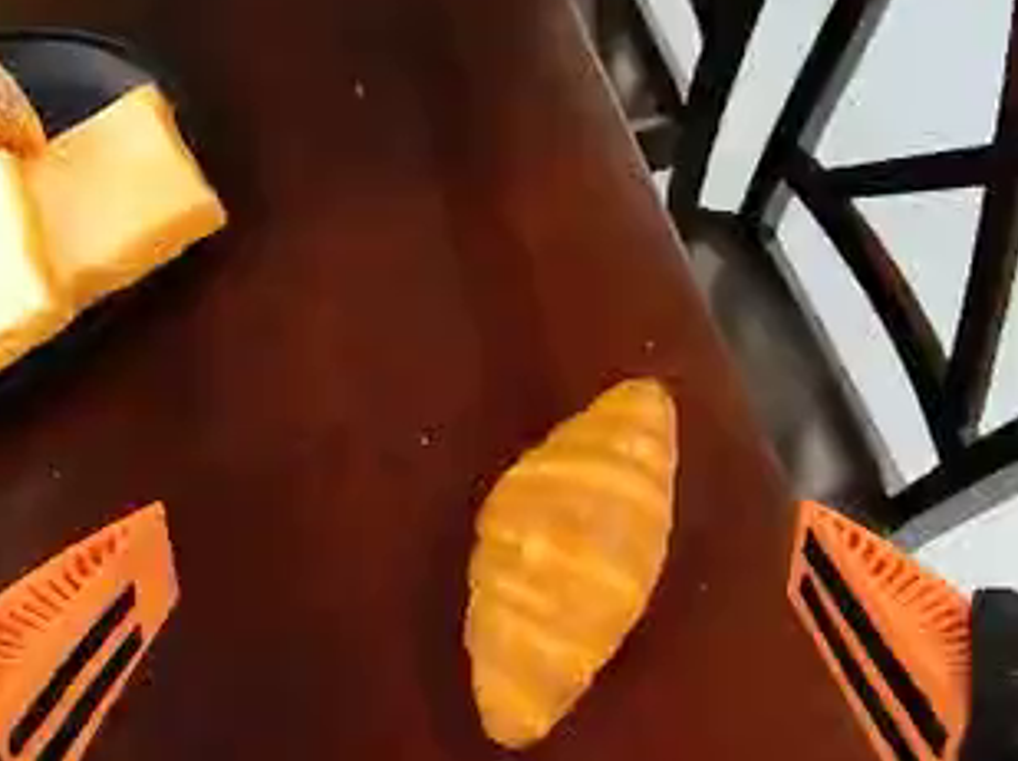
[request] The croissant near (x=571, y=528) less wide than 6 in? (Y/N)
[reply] Y.
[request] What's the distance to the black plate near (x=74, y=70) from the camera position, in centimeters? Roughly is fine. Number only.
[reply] 45
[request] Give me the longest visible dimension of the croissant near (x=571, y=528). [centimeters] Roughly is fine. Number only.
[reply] 12
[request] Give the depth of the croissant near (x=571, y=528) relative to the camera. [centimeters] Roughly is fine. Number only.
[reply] 27
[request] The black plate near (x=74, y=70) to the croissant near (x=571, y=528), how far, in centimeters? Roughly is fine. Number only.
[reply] 39
